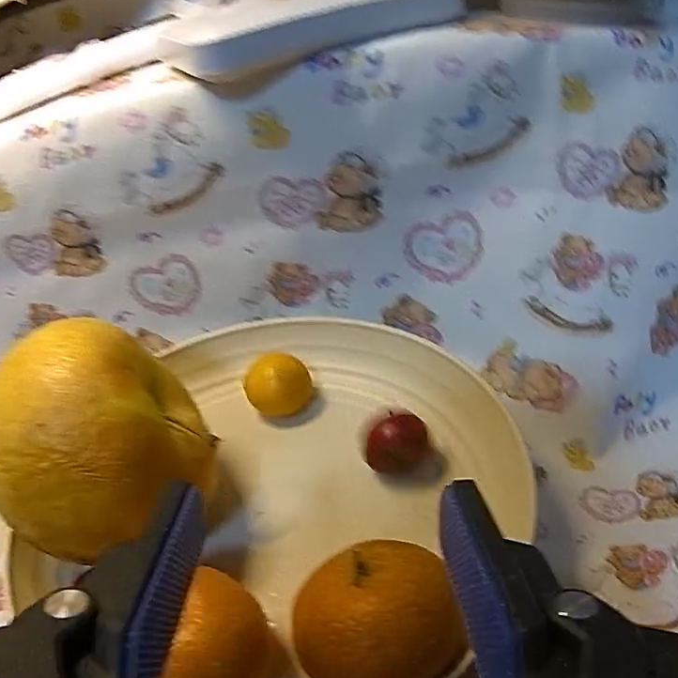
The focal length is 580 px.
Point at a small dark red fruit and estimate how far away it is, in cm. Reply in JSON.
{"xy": [395, 441], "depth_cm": 20.8}
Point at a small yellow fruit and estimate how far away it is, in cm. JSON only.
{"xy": [278, 380], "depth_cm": 24.2}
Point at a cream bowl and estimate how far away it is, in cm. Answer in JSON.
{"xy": [496, 424], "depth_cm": 20.3}
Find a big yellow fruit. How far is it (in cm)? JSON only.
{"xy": [82, 433], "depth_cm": 15.4}
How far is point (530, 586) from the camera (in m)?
0.08
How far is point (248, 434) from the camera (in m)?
0.24
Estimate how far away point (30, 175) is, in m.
0.23
